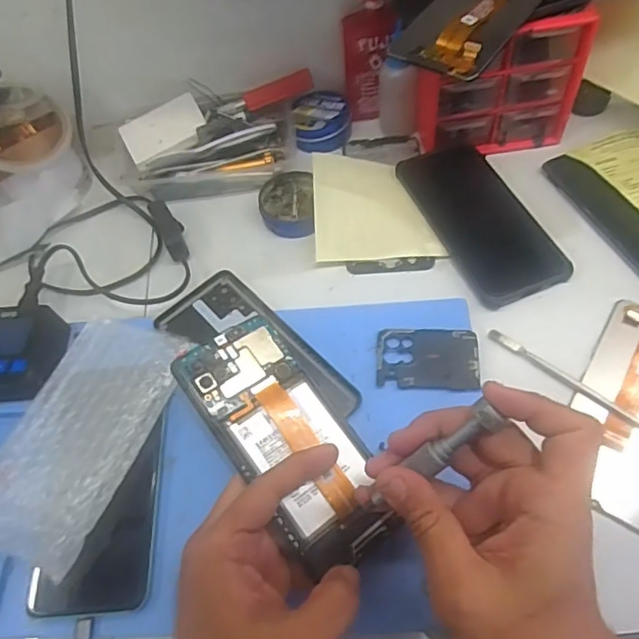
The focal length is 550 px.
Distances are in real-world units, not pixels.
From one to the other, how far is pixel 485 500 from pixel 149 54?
47.6cm

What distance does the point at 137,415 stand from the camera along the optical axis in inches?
14.69

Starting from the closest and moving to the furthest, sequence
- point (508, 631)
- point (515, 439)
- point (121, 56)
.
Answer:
point (508, 631) < point (515, 439) < point (121, 56)

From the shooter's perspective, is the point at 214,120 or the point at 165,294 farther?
the point at 214,120

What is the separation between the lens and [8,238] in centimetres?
49.1

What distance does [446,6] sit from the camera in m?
0.41

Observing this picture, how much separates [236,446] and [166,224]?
0.24 metres

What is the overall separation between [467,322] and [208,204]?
0.873 ft

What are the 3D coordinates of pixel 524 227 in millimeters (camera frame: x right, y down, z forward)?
(167, -75, 452)

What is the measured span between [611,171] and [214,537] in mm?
425

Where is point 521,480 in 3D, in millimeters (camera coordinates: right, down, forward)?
(96, 76, 263)

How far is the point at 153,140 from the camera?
52.4 cm

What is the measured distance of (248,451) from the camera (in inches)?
12.77

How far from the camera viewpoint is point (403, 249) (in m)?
0.46

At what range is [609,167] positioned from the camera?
47.0 cm

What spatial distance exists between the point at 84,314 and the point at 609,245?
16.94 inches

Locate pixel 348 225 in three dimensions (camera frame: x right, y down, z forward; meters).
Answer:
(0.024, -0.078, 0.461)

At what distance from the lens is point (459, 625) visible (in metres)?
0.24

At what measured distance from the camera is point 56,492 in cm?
34.6

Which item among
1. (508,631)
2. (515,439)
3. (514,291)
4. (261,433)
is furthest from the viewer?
(514,291)

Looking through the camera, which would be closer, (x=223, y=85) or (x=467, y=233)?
(x=467, y=233)

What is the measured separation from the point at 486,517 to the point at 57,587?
0.25 meters

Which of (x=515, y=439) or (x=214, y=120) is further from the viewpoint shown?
(x=214, y=120)
